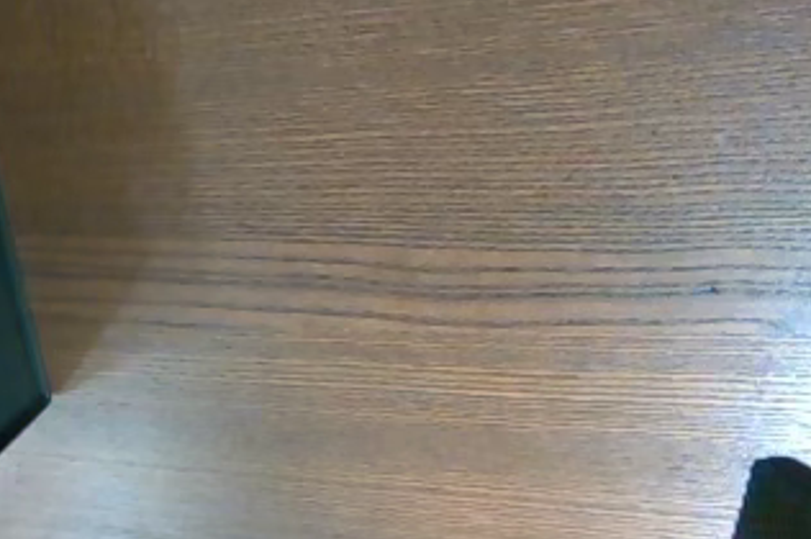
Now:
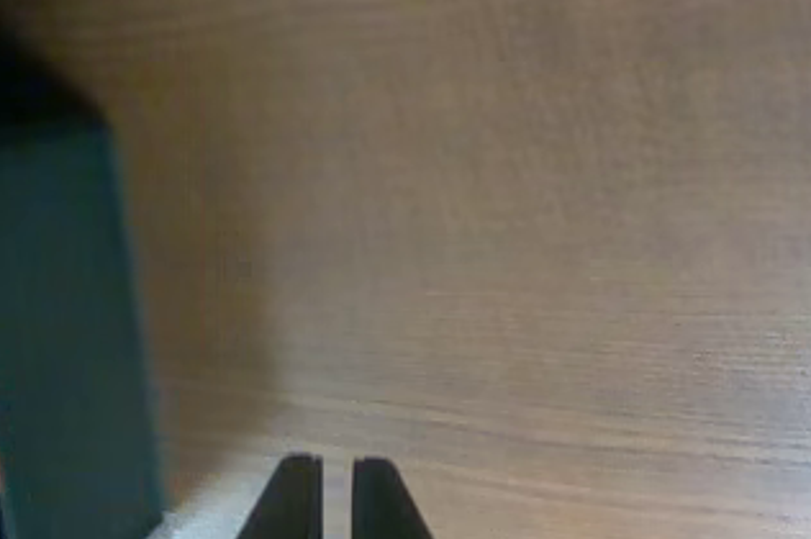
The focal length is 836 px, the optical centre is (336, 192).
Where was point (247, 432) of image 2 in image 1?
[127, 302]
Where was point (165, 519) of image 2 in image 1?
[51, 402]
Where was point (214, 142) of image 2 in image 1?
out of view
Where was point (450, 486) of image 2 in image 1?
[334, 335]
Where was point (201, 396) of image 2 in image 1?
[71, 264]
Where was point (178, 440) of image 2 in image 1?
[51, 313]
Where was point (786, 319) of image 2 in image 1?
[664, 131]
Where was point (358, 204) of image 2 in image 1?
[218, 38]
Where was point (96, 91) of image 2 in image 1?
out of view
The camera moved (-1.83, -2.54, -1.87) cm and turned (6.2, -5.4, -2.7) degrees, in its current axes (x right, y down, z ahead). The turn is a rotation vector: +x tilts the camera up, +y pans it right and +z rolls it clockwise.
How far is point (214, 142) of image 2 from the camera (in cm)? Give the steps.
Same point in image 1: out of view, so can't triangulate
Depth by eye ≈ 31.3 cm
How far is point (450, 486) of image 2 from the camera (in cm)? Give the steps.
Same point in image 1: (334, 335)
Lens distortion: small
Corrected for the turn = (334, 335) rotated by (-6.2, 5.4, 2.7) degrees = (405, 433)
Shift in y = 433 − 486 = -53 px
Pixels from centre = 433 − 192 = 241 px
Depth = (focal length × move down − pixels from centre × move ahead) ÷ shift = (836 × (-2.54) − 241 × (-1.87)) ÷ (-53) = (-2123.44 − (-450.67)) ÷ (-53) = -1672.77 ÷ (-53) = 31.6 cm
